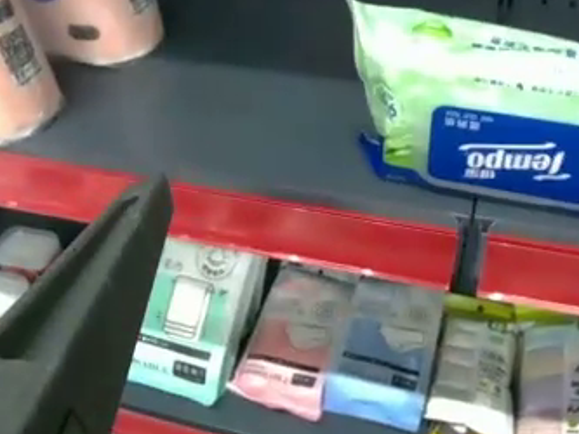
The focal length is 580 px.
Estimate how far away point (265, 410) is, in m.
0.692
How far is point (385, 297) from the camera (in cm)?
74.6
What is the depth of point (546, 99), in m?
0.282
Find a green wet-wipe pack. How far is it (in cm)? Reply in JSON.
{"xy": [520, 115], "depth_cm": 29.0}
